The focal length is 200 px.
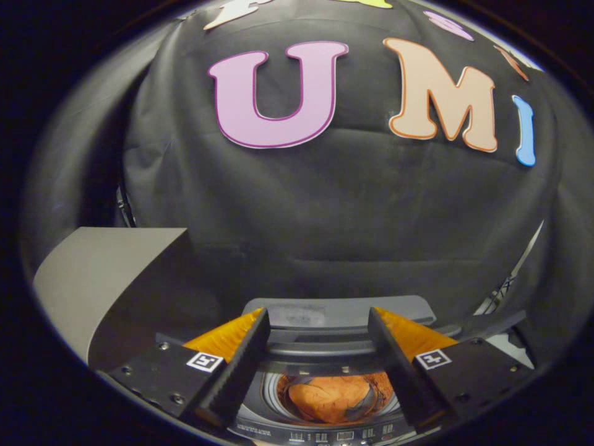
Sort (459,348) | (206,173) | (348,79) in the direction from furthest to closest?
(206,173) → (348,79) → (459,348)

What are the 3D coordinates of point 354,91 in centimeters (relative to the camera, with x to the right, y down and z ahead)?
(10.6, -31.4, 32.3)

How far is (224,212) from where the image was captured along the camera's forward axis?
49.3 centimetres

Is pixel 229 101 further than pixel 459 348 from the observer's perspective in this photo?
Yes

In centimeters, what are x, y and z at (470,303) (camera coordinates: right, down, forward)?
(65.0, 35.3, 50.1)

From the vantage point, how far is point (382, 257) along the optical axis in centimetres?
48.1

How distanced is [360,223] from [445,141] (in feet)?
1.017

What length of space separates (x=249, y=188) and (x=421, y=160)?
0.397m

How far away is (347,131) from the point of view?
370 mm

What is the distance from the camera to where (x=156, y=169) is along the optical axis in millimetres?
448

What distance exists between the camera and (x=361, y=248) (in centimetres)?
47.8

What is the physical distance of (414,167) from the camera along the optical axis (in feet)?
1.243

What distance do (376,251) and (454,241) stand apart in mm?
233

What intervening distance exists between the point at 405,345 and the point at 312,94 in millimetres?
458

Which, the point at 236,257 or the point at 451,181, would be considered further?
the point at 236,257

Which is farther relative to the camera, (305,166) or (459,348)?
(305,166)

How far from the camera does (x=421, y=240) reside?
446 millimetres

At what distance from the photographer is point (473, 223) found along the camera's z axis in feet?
1.310

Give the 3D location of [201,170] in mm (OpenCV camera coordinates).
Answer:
(-240, -148, 451)

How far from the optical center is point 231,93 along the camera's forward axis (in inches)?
13.74

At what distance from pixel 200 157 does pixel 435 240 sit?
0.640 meters

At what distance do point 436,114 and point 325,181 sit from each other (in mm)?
320

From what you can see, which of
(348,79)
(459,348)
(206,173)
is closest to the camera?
(459,348)
